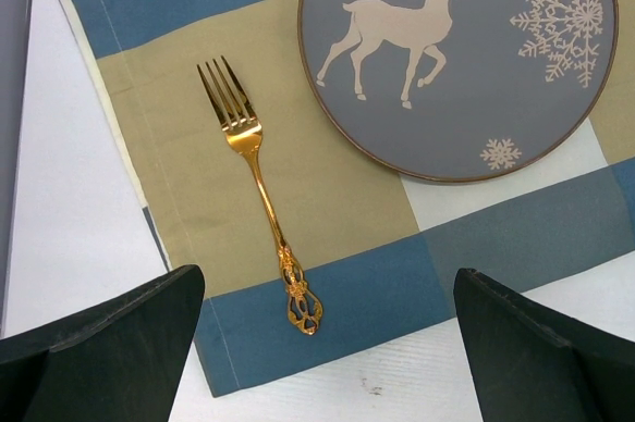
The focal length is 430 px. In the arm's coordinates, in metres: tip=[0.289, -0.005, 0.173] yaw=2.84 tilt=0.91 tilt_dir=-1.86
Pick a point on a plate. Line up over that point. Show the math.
Plate: pixel (455, 70)
Going straight down, the gripper lands at: (340, 256)
Gap right in the image ≈ 0.081 m
Gap up in the image ≈ 0.131 m
Image right, in the arm's axes = (cos(yaw), sin(yaw)) = (cos(2.84), sin(2.84)) = (-0.955, 0.297)
Image up, in the arm's axes = (-sin(yaw), cos(yaw)) = (-0.297, -0.955)
Move = gap right * image right + gap up * image up = 0.081 * (-0.955, 0.297) + 0.131 * (-0.297, -0.955) = (-0.116, -0.101) m
New position = tip + move = (0.289, -0.005) + (-0.116, -0.101) = (0.173, -0.106) m
Distance to move = sqrt((-0.116)^2 + (-0.101)^2) = 0.154 m
Lined up before the move (within 0.02 m)? 0.154 >= 0.02, so no
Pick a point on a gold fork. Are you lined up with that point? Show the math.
Gold fork: pixel (241, 124)
Going straight down, the gripper lands at: (340, 256)
Gap right in the image ≈ -0.071 m
Gap up in the image ≈ 0.095 m
Image right, in the arm's axes = (cos(yaw), sin(yaw)) = (cos(2.84), sin(2.84)) = (-0.955, 0.297)
Image up, in the arm's axes = (-sin(yaw), cos(yaw)) = (-0.297, -0.955)
Move = gap right * image right + gap up * image up = -0.071 * (-0.955, 0.297) + 0.095 * (-0.297, -0.955) = (0.040, -0.112) m
New position = tip + move = (0.289, -0.005) + (0.040, -0.112) = (0.329, -0.117) m
Distance to move = sqrt(0.040^2 + (-0.112)^2) = 0.119 m
Lined up (within 0.02 m)? 0.119 >= 0.02, so no
